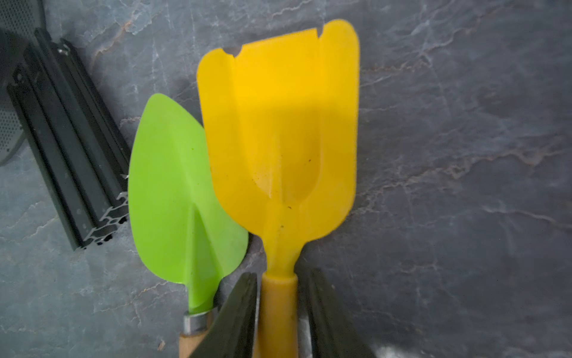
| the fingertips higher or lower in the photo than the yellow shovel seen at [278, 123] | Lower |
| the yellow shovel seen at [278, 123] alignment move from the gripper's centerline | Left 0 cm, then up 7 cm |
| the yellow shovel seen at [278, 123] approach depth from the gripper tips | 3 cm |
